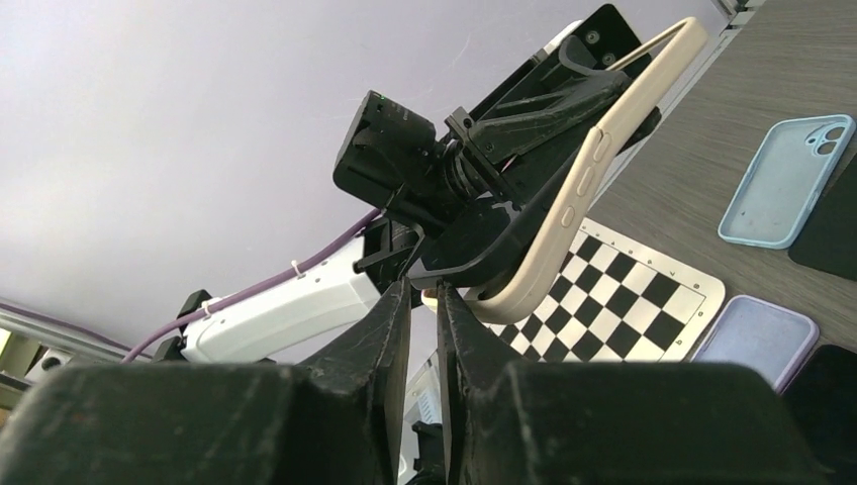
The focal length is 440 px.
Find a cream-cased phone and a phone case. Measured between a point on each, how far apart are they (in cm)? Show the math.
Cream-cased phone: pixel (501, 307), depth ≈ 13.2 cm
Phone case: pixel (804, 141), depth ≈ 46.0 cm
Gap in the image plane ≈ 39.7 cm
Depth gap = 46.0 - 13.2 = 32.8 cm
Total distance = √(gap in the image plane² + depth gap²) = √(39.7² + 32.8²) = 51.5 cm
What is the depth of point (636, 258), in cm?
57.5
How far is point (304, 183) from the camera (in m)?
0.680
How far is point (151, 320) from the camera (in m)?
0.728
